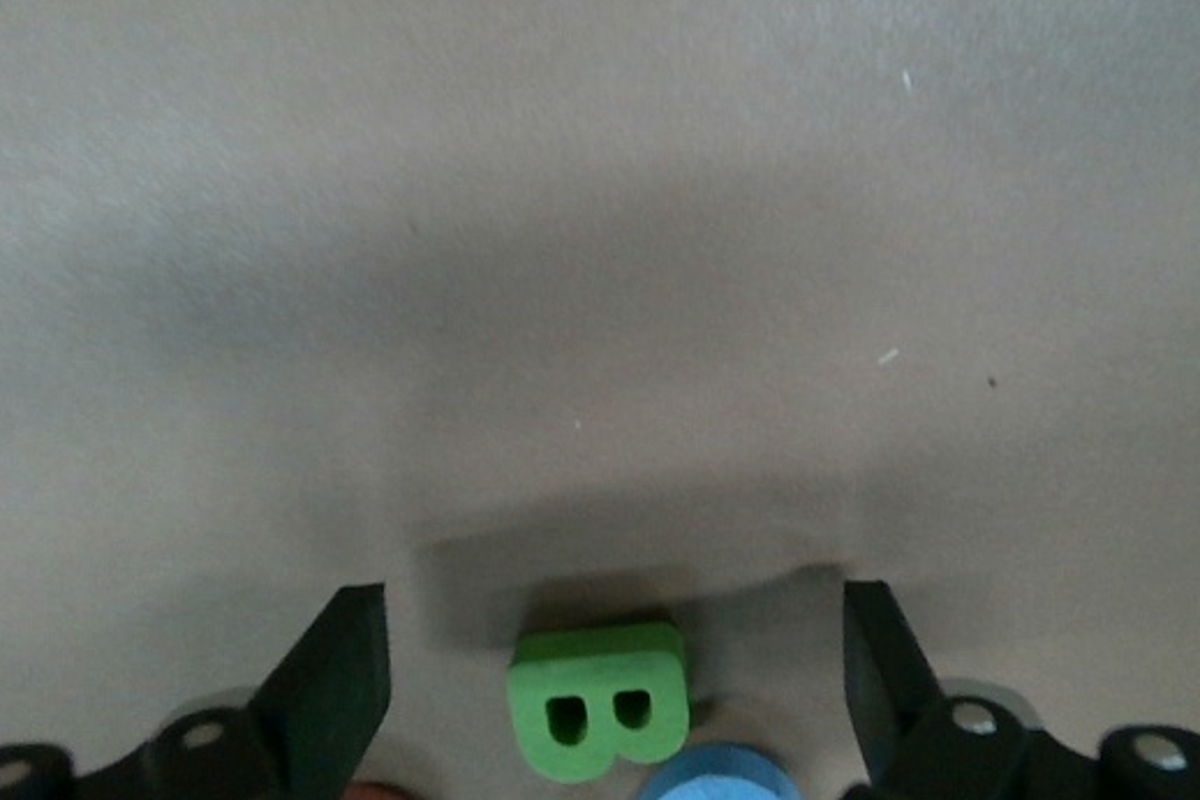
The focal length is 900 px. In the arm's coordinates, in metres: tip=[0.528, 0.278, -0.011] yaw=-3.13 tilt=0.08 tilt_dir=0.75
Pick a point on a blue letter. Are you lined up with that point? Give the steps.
Blue letter: pixel (720, 798)
Spot straight below the gripper: (614, 609)
Error right in the picture ≈ 0.019 m
Error up in the picture ≈ -0.031 m
Picture right, in the arm's axes = (cos(yaw), sin(yaw)) = (cos(-3.13), sin(-3.13)) = (-1.000, -0.012)
Picture up, in the arm's axes = (-sin(yaw), cos(yaw)) = (0.012, -1.000)
Move = error right × picture right + error up × picture up = 0.019 × (-1.000, -0.012) + (-0.031) × (0.012, -1.000) = (-0.019, 0.031) m
New position = tip + move = (0.528, 0.278) + (-0.019, 0.031) = (0.509, 0.309) m
Distance to move = √((-0.019)² + 0.031²) = 0.036 m
Lined up (within 0.02 m)? 0.036 ≥ 0.02, so no
